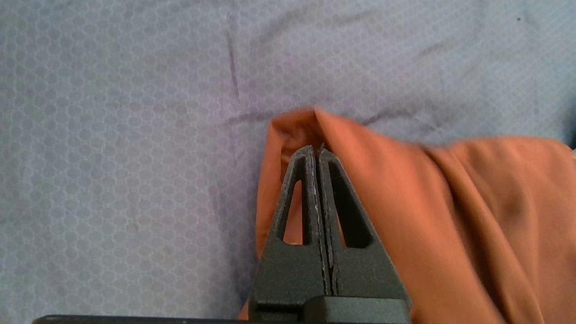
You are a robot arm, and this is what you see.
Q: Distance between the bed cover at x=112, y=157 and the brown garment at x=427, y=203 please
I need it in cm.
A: 20.7
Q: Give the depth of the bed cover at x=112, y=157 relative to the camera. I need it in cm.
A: 18.2
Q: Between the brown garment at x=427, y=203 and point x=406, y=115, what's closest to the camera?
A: brown garment at x=427, y=203
